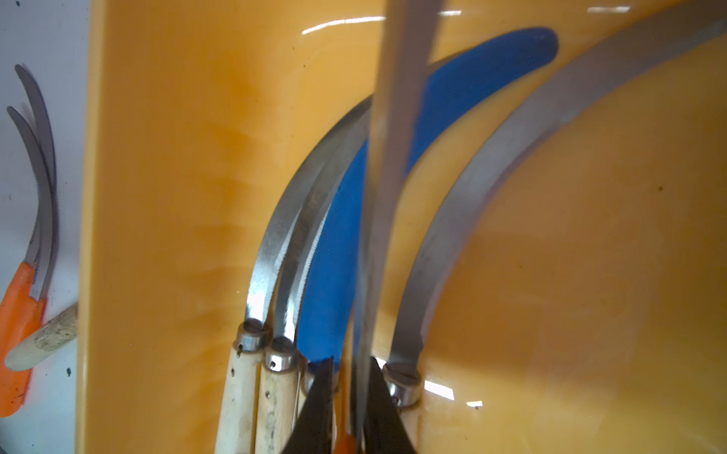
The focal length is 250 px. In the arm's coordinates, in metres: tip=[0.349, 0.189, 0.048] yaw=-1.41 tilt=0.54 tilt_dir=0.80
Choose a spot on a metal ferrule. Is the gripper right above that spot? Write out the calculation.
Metal ferrule: pixel (402, 377)
Going straight down, the gripper lands at: (374, 337)
Error right in the picture ≈ 0.016 m
Error up in the picture ≈ -0.010 m
Picture right, in the arm's axes = (cos(yaw), sin(yaw)) = (cos(-1.41), sin(-1.41)) = (0.160, -0.987)
Picture up, in the arm's axes = (-sin(yaw), cos(yaw)) = (0.987, 0.160)
Move = error right × picture right + error up × picture up = 0.016 × (0.160, -0.987) + (-0.010) × (0.987, 0.160) = (-0.007, -0.017) m
New position = tip + move = (0.349, 0.189) + (-0.007, -0.017) = (0.342, 0.172) m
Length of the move = √((-0.007)² + (-0.017)²) = 0.018 m
Lined up (within 0.02 m)? 0.018 < 0.02, so yes
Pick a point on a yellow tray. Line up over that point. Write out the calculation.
Yellow tray: pixel (589, 278)
Going straight down, the gripper lands at: (374, 337)
Error right in the picture ≈ 0.083 m
Error up in the picture ≈ 0.033 m
Picture right, in the arm's axes = (cos(yaw), sin(yaw)) = (cos(-1.41), sin(-1.41)) = (0.160, -0.987)
Picture up, in the arm's axes = (-sin(yaw), cos(yaw)) = (0.987, 0.160)
Move = error right × picture right + error up × picture up = 0.083 × (0.160, -0.987) + 0.033 × (0.987, 0.160) = (0.046, -0.077) m
New position = tip + move = (0.349, 0.189) + (0.046, -0.077) = (0.395, 0.112) m
Length of the move = √(0.046² + (-0.077)²) = 0.090 m
Lined up before the move (within 0.02 m)? 0.090 ≥ 0.02, so no
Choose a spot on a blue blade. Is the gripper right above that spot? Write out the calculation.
Blue blade: pixel (503, 59)
Going straight down, the gripper lands at: (374, 337)
Error right in the picture ≈ 0.051 m
Error up in the picture ≈ 0.111 m
Picture right, in the arm's axes = (cos(yaw), sin(yaw)) = (cos(-1.41), sin(-1.41)) = (0.160, -0.987)
Picture up, in the arm's axes = (-sin(yaw), cos(yaw)) = (0.987, 0.160)
Move = error right × picture right + error up × picture up = 0.051 × (0.160, -0.987) + 0.111 × (0.987, 0.160) = (0.118, -0.033) m
New position = tip + move = (0.349, 0.189) + (0.118, -0.033) = (0.467, 0.156) m
Length of the move = √(0.118² + (-0.033)²) = 0.123 m
Lined up (within 0.02 m)? 0.123 ≥ 0.02, so no
